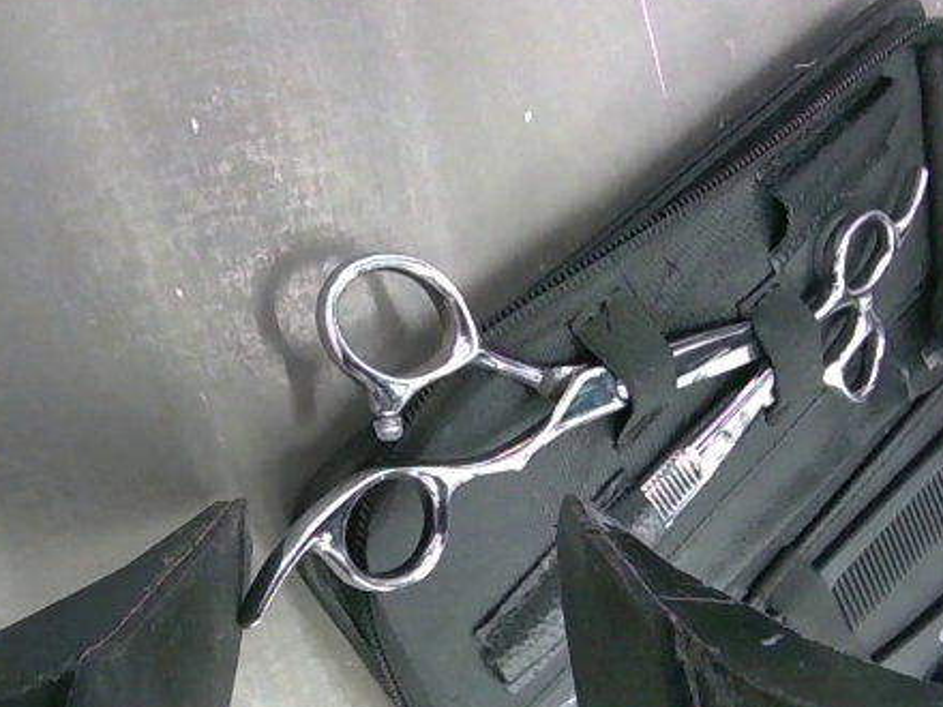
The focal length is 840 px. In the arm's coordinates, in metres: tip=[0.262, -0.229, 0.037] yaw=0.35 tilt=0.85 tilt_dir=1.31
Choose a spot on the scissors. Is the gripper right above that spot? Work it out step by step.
Scissors: at (588, 393)
Where the gripper would land: (365, 503)
Offset right in the image ≈ 0.053 m
Offset up in the image ≈ 0.017 m
Image right, in the arm's axes = (cos(yaw), sin(yaw)) = (cos(0.35), sin(0.35)) = (0.939, 0.343)
Image up, in the arm's axes = (-sin(yaw), cos(yaw)) = (-0.343, 0.939)
Move = offset right × image right + offset up × image up = 0.053 × (0.939, 0.343) + 0.017 × (-0.343, 0.939) = (0.044, 0.034) m
Goal = tip + move = (0.262, -0.229) + (0.044, 0.034) = (0.306, -0.195) m
Length of the move = √(0.044² + 0.034²) = 0.056 m
Lined up (within 0.02 m)? 0.056 ≥ 0.02, so no
